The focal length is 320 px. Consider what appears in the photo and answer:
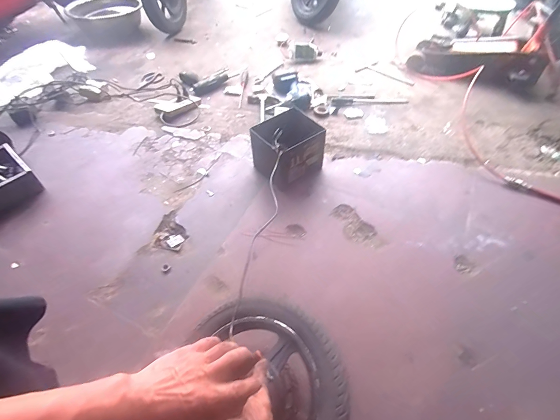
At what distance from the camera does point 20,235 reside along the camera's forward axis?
37.30 inches

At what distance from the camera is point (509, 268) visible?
2.637 ft

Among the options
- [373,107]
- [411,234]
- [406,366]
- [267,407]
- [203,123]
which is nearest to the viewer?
[267,407]

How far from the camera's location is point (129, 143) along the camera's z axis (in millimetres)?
1183

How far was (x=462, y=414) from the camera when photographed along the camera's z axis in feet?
2.037

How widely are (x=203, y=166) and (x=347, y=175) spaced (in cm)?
47.9

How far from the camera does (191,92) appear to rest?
4.801 ft

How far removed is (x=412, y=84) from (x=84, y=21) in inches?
79.02

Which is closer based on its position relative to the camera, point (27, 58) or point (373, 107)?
point (373, 107)

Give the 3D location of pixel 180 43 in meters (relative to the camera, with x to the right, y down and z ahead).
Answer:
(-0.582, -0.975, 1.878)

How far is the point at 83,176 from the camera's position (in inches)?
43.10

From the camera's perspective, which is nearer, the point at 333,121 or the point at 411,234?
the point at 411,234

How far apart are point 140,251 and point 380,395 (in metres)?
0.683

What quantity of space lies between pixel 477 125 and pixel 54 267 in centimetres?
155.0

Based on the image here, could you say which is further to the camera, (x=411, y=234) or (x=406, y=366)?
(x=411, y=234)

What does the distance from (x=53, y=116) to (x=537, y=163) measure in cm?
190.4

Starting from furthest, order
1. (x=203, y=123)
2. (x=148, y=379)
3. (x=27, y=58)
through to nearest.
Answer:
1. (x=27, y=58)
2. (x=203, y=123)
3. (x=148, y=379)

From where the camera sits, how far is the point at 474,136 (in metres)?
1.216

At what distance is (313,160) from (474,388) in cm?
69.0

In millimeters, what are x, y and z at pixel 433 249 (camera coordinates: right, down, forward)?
(408, 104, 860)

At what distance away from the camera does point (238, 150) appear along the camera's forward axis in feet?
3.690

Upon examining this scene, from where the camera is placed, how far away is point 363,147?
3.782 ft

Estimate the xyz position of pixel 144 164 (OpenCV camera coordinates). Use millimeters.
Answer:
(-461, -154, 1098)
